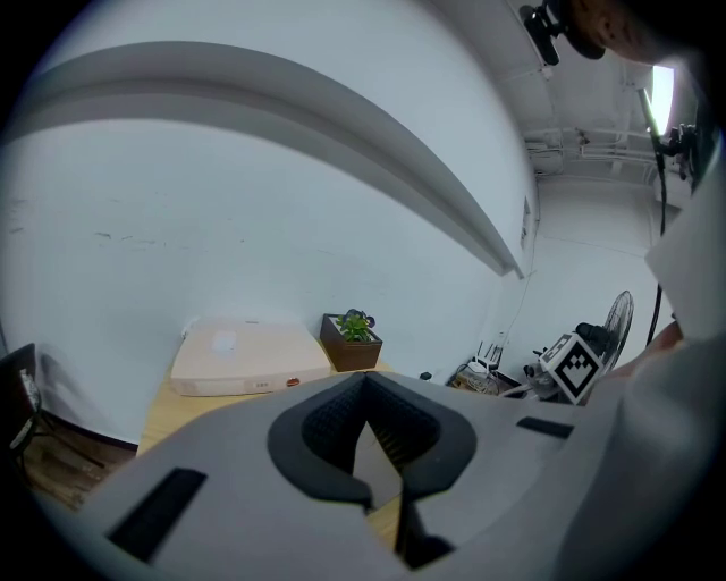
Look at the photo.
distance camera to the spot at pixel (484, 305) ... 143.7 cm
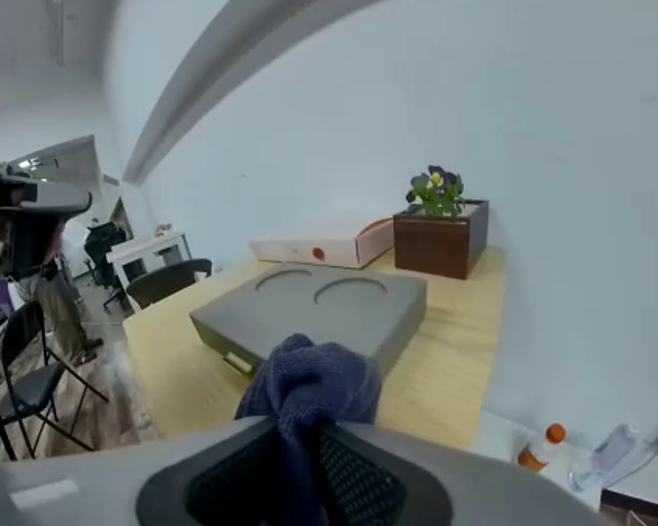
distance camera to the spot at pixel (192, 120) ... 103.8 cm
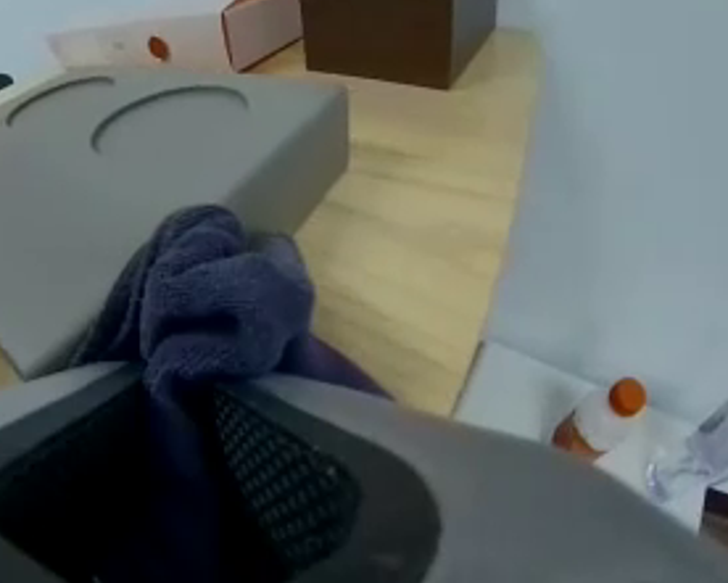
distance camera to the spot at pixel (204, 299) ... 10.0 cm
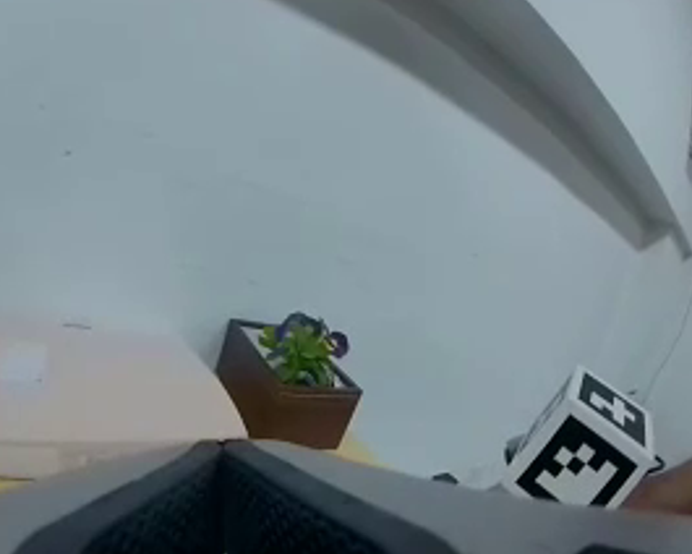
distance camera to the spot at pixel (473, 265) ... 93.2 cm
